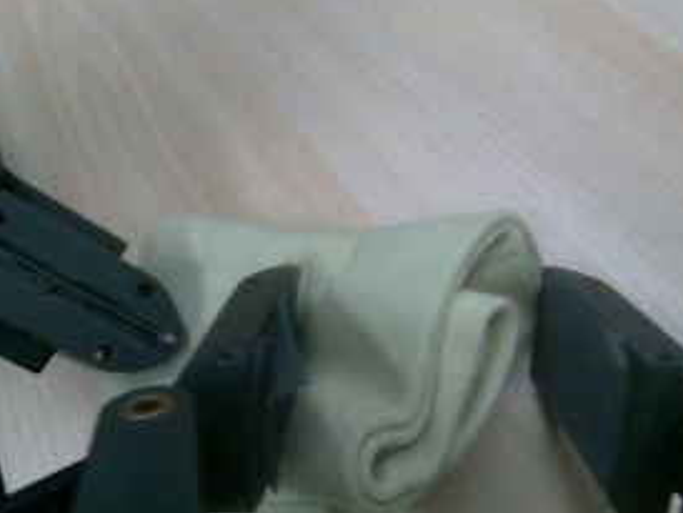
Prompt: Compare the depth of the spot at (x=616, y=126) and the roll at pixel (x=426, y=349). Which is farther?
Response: The spot at (x=616, y=126).

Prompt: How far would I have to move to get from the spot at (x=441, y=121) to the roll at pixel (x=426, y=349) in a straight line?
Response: 7.7 centimetres.

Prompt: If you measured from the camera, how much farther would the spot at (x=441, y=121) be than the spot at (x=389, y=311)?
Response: 5.4 centimetres.

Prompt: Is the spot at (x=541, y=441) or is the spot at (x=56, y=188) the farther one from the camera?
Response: The spot at (x=56, y=188).

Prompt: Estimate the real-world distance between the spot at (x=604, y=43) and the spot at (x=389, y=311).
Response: 9.7 centimetres.

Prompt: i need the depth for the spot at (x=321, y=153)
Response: 14.5 centimetres.

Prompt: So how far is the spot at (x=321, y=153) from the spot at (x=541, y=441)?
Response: 8.8 centimetres.

